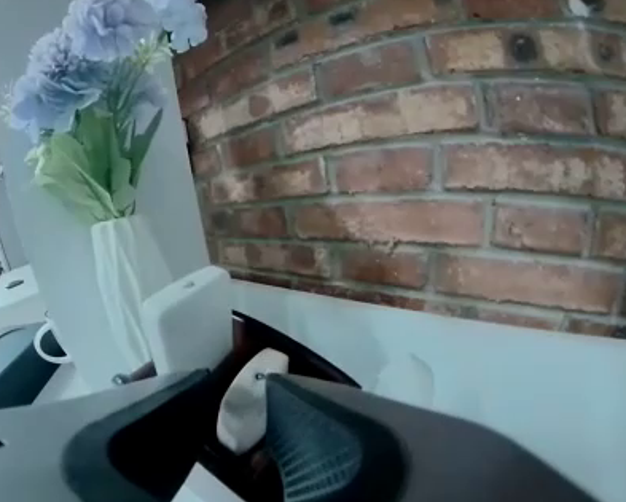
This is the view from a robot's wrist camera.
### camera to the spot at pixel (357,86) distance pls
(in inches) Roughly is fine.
~10 inches.

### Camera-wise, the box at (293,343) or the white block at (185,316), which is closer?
The white block.

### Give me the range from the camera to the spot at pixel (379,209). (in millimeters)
~295 millimeters.

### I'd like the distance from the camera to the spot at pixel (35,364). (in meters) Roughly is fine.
~0.17 meters.

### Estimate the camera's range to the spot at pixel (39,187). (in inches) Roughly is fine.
~5 inches.

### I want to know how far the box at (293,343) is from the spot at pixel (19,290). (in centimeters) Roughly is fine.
~132 centimeters.

